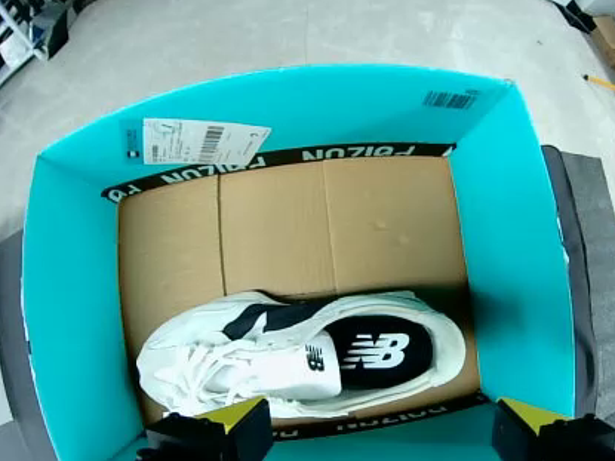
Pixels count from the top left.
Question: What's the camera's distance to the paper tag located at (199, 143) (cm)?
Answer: 26.0 centimeters

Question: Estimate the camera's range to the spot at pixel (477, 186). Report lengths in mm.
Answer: 261 millimeters

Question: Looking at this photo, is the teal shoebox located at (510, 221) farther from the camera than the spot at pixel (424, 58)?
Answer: no

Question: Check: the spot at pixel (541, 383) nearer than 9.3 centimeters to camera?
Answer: no

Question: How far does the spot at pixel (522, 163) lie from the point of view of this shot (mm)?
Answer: 186 millimeters

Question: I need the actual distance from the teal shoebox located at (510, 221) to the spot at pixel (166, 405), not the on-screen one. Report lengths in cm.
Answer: 34.4 centimeters

